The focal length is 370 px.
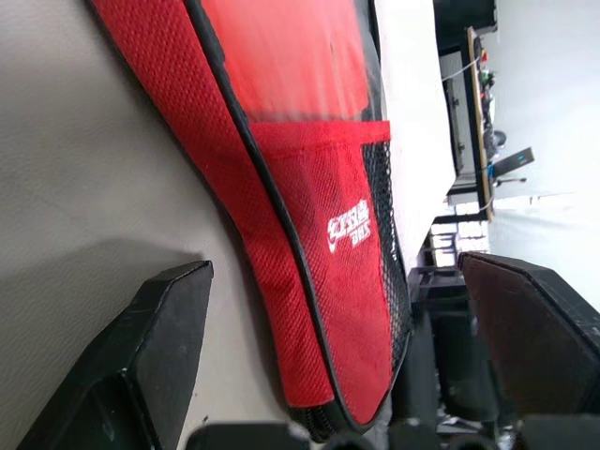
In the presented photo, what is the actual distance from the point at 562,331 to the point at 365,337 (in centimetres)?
10.4

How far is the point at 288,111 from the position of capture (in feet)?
0.411

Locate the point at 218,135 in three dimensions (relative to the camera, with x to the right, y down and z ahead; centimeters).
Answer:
(-2.1, -2.3, 9.3)

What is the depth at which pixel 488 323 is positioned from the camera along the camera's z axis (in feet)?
0.298

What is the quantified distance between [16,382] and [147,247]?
3.9 cm

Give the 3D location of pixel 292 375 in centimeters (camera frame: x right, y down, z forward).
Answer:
(-0.3, 5.2, 12.9)

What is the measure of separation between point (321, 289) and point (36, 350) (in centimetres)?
8.1

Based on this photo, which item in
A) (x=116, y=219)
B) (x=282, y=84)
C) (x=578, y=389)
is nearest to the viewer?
(x=578, y=389)

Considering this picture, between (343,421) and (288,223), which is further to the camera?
(343,421)

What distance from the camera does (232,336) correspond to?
12.2cm

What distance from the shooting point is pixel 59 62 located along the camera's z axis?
78mm

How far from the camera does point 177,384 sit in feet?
0.248

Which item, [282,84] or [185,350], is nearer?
[185,350]

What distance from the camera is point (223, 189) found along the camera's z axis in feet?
0.345

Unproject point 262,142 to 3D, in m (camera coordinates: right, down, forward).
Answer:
(-0.011, -0.024, 0.102)

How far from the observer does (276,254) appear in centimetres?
11.4

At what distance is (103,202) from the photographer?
0.284 ft

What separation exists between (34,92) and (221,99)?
0.038m

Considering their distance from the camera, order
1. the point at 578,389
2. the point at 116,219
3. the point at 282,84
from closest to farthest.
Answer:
the point at 578,389 → the point at 116,219 → the point at 282,84

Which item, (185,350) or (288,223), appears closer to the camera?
(185,350)

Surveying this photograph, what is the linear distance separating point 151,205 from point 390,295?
5.70 inches

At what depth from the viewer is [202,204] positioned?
110 millimetres

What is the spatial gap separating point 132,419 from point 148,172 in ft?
0.194
